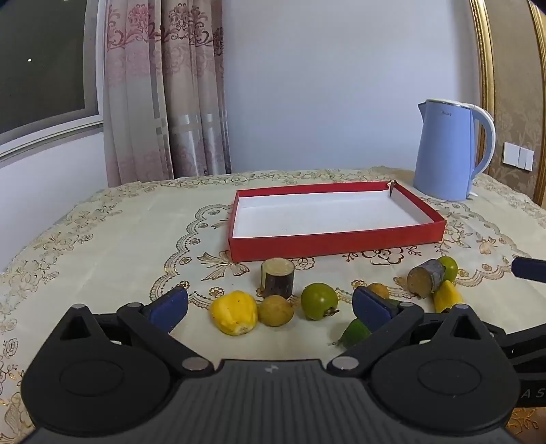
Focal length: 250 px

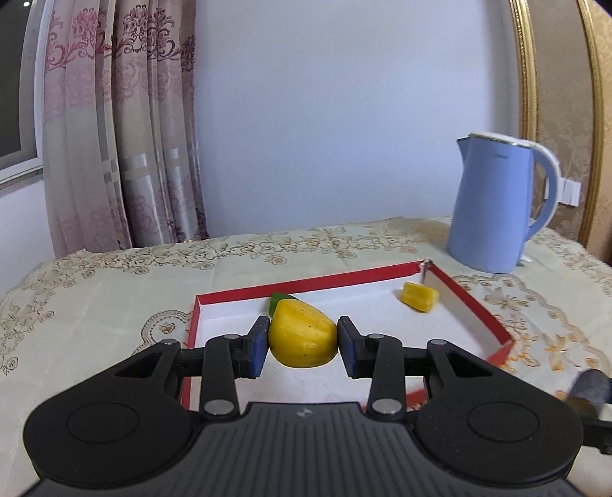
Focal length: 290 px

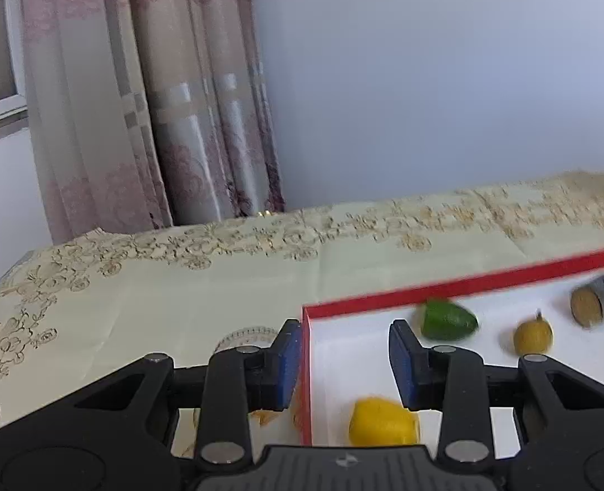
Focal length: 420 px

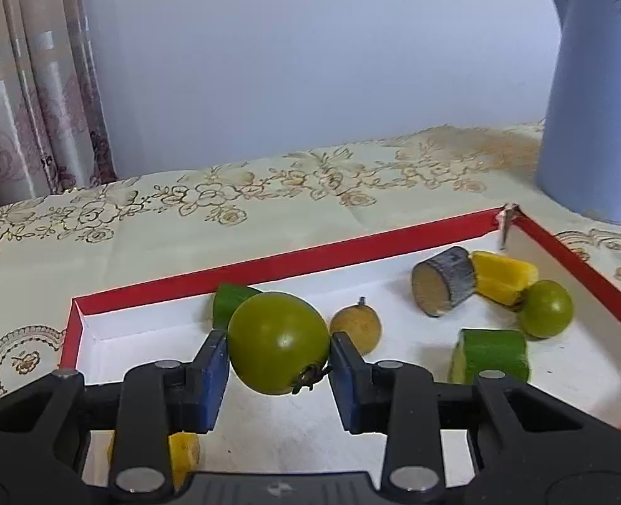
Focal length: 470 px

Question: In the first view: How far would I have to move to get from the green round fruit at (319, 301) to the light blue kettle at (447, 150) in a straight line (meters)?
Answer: 0.488

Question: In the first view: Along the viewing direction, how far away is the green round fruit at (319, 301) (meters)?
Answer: 0.221

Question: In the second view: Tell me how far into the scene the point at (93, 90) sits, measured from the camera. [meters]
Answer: 0.525

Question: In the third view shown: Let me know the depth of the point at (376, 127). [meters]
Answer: 1.114

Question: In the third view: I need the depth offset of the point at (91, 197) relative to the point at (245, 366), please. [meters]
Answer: 0.627

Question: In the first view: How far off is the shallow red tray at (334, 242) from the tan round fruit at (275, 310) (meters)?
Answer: 0.132

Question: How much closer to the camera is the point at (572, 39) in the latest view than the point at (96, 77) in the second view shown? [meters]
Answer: 0.183

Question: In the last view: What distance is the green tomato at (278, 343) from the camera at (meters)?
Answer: 0.141

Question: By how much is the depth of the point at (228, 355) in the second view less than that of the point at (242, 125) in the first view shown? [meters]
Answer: 1.232

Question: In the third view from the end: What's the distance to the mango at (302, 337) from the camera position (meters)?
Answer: 0.131

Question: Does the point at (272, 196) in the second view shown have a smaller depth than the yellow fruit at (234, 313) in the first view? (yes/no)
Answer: no

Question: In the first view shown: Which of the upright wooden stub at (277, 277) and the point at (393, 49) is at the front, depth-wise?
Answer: upright wooden stub at (277, 277)

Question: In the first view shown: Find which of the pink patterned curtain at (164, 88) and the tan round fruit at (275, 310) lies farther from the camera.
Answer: pink patterned curtain

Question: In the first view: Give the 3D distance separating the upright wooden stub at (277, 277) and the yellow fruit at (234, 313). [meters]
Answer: 0.055

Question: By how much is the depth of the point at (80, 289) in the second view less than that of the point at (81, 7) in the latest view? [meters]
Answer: 0.570

